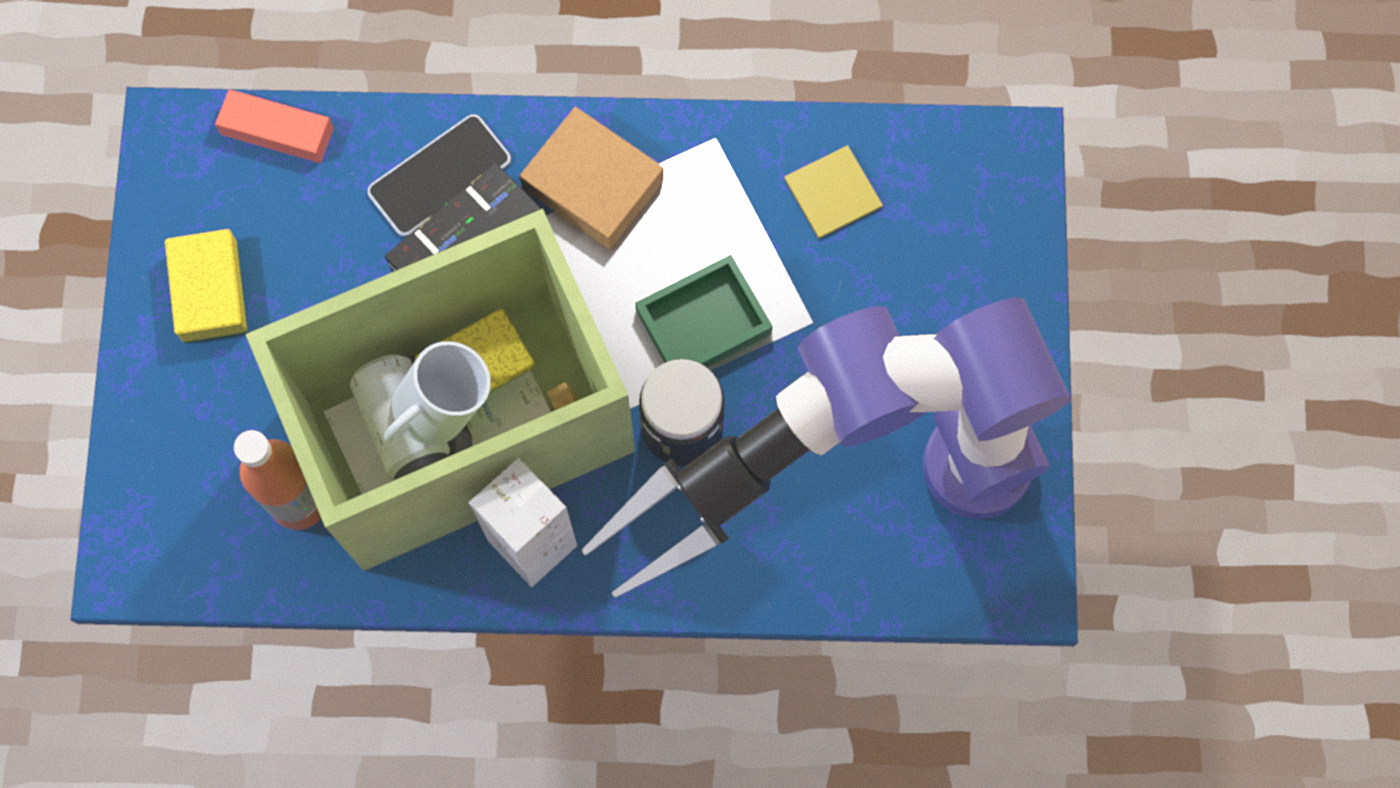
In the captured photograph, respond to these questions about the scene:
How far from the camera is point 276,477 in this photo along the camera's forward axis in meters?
1.89

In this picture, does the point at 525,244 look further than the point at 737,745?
No

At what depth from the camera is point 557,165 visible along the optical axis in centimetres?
211.8

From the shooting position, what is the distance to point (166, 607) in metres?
2.03

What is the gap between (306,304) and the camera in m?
2.12

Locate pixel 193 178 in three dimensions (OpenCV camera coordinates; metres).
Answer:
(-0.540, -0.230, 2.153)

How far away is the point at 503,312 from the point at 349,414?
0.646 ft

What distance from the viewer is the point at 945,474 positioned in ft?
6.67

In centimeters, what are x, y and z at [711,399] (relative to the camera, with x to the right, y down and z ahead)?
(1.1, 0.5, 196.9)

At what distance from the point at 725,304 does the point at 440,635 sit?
1.04 m

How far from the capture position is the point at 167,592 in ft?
6.67

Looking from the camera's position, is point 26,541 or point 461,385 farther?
point 26,541

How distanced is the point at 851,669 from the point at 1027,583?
0.94 m

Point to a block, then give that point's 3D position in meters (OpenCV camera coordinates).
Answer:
(274, 126), at (-0.450, -0.283, 2.137)

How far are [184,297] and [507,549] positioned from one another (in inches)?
17.93

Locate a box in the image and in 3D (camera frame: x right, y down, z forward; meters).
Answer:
(592,177), at (-0.113, -0.227, 2.115)

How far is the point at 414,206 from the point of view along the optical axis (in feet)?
7.01

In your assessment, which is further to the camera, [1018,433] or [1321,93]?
[1321,93]

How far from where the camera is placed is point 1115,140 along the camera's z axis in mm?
3167
